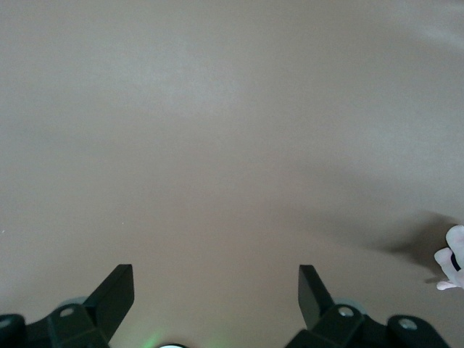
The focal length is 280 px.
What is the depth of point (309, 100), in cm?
56.4
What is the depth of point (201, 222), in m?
0.637
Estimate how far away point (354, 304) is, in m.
0.633
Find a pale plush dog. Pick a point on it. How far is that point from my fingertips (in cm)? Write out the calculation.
Where the fingertips would meet: pixel (216, 283), depth ≈ 16.4 cm
Pale plush dog: pixel (452, 262), depth ≈ 56.9 cm
Forward = object depth - fingertip depth = 56.9 - 16.4 = 40.5 cm
Right of the fingertips ≈ 45.5 cm
Down from the fingertips ≈ 11.3 cm
Total distance = √(forward² + right² + down²) = √(40.5² + 45.5² + 11.3²) = 62.0 cm
